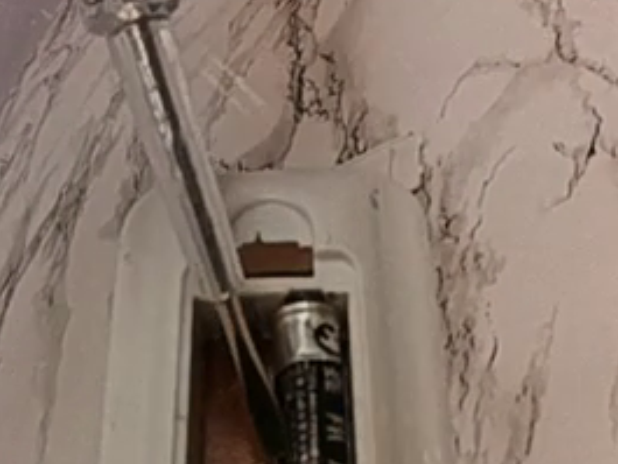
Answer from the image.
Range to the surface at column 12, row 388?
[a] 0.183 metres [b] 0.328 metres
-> b
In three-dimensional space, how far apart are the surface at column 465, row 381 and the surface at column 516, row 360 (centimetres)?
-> 1.3 centimetres
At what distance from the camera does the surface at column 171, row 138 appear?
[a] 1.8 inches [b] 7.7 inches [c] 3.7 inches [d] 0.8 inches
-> c
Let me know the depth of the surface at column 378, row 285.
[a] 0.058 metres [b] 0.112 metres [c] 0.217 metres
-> b
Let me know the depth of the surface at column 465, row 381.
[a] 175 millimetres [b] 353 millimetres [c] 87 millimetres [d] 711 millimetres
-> a
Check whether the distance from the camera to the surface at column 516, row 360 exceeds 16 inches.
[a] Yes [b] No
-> b
